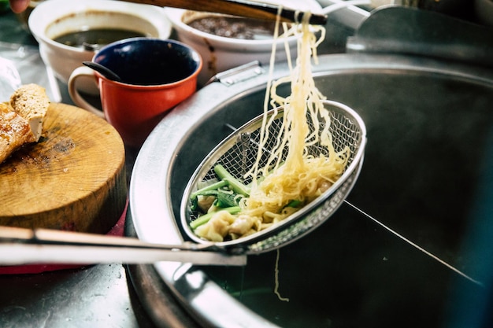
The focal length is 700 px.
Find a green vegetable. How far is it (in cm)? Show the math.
Pixel: (210, 215)
Opposite edges: (190, 225), (239, 206)
Apparent size = √((239 − 190)² + (225 − 206)²) = 53 px
Actual size ≈ 5.1 cm
Depth = focal length × actual size ÷ apparent size = 700 × 5.1 ÷ 53 = 67.4 cm
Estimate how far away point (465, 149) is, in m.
0.896
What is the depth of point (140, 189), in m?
0.661
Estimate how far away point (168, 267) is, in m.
0.599
